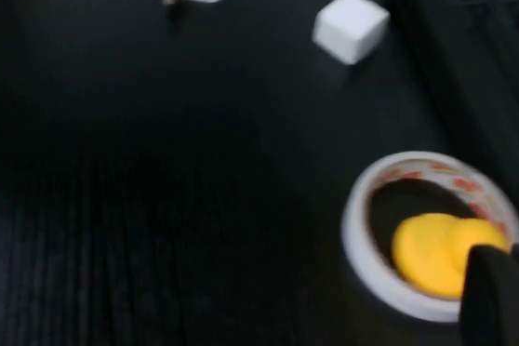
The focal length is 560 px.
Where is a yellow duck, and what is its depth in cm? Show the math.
Pixel: (434, 252)
Endpoints: (408, 282), (472, 217)
Apparent size = √((472 - 408)² + (282 - 217)²) = 91 px
True size ≈ 4.7 cm
Depth = focal length · true size / apparent size = 560 · 4.7 / 91 = 28.9 cm
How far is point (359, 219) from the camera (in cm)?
30.7
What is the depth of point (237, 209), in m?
0.32
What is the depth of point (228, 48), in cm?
37.9
